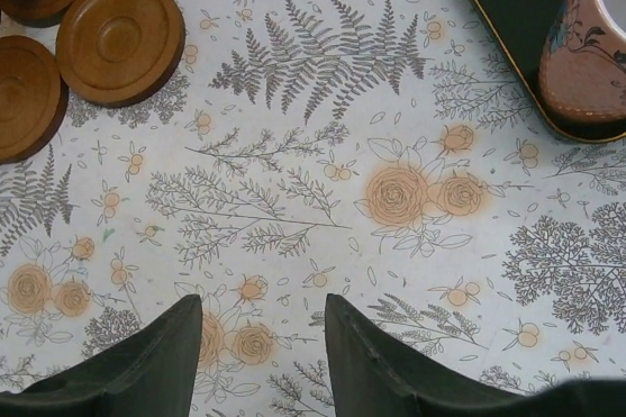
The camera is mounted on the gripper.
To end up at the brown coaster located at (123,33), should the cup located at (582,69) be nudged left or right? left
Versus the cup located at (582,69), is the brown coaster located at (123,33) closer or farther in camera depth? farther
